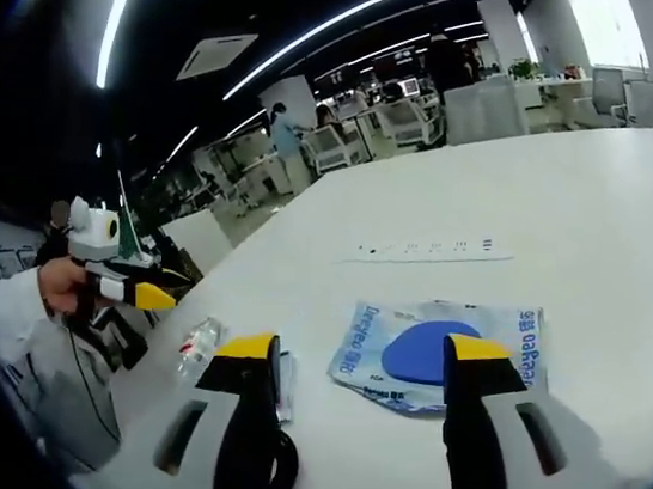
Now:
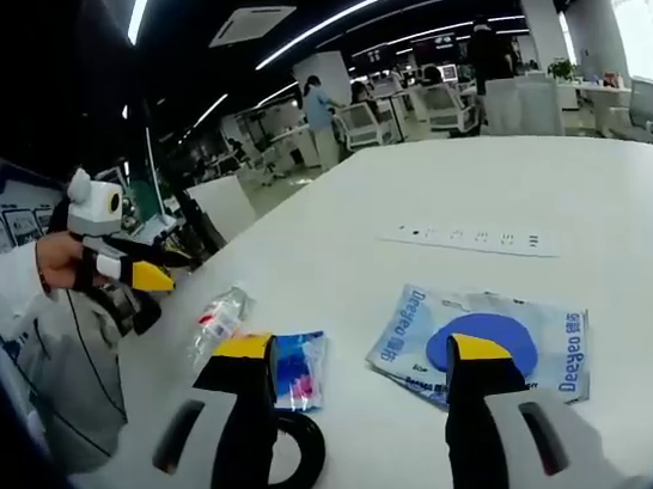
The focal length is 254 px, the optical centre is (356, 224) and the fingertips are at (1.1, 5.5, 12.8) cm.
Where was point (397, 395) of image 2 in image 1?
[357, 403]
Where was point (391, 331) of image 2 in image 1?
[348, 346]
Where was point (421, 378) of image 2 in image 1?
[378, 386]
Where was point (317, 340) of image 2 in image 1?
[284, 358]
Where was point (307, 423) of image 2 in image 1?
[281, 436]
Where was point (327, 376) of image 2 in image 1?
[295, 391]
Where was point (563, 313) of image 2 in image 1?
[517, 312]
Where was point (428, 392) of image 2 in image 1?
[385, 399]
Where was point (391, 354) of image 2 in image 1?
[350, 367]
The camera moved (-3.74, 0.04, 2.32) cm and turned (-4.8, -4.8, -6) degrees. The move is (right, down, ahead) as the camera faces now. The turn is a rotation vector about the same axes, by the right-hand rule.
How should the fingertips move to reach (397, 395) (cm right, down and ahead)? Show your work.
In image 1: (357, 403)
Lens distortion: too large to triangulate
Depth by eye ≈ 19.8 cm
Right of the camera ≈ 3.9 cm
Down from the camera ≈ 16.2 cm
Offset = (right, down, depth) - fingertips = (3.9, 16.2, 19.8) - (1.1, 5.5, 12.8) = (2.8, 10.7, 7.0) cm
Between the fingers? no
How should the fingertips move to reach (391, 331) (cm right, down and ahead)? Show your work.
In image 1: (348, 346)
Lens distortion: too large to triangulate
Depth by eye ≈ 24.5 cm
Right of the camera ≈ 3.6 cm
Down from the camera ≈ 11.2 cm
Offset = (right, down, depth) - fingertips = (3.6, 11.2, 24.5) - (1.1, 5.5, 12.8) = (2.5, 5.7, 11.7) cm
Between the fingers? no
